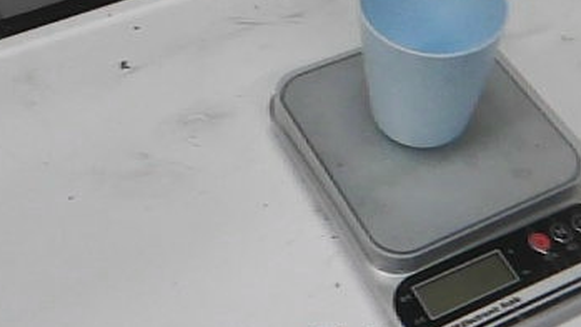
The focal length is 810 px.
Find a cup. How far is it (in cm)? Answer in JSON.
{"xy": [432, 9], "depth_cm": 43.9}
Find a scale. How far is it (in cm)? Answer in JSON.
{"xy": [483, 237], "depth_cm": 43.9}
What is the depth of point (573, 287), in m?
0.428
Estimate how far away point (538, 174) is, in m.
0.450
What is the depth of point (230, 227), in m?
0.464
